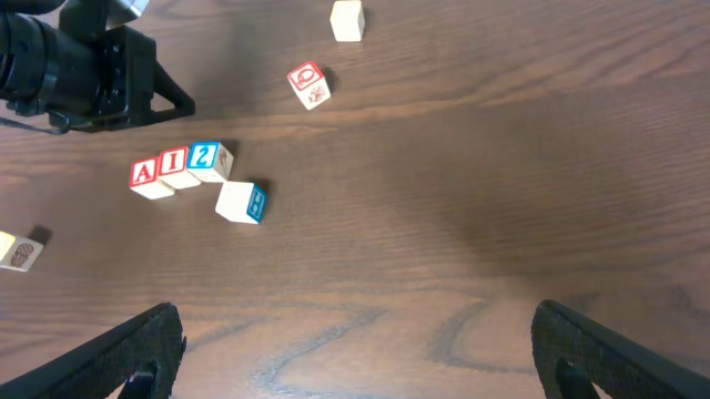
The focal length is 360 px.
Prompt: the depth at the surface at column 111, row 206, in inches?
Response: 15.1 in

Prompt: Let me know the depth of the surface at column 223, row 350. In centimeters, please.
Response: 30.1 cm

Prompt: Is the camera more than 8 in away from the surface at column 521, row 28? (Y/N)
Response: Y

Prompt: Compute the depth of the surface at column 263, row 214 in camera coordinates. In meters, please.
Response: 0.344 m

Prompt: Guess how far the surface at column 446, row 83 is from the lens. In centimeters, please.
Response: 36.1 cm

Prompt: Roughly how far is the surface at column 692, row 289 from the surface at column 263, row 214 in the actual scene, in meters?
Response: 0.342 m

